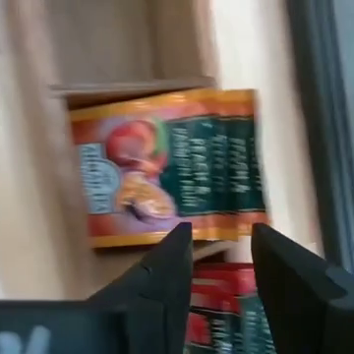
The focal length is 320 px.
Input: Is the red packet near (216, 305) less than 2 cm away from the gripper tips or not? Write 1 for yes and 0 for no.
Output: 0
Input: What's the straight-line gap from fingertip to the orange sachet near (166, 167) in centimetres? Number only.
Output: 4.2
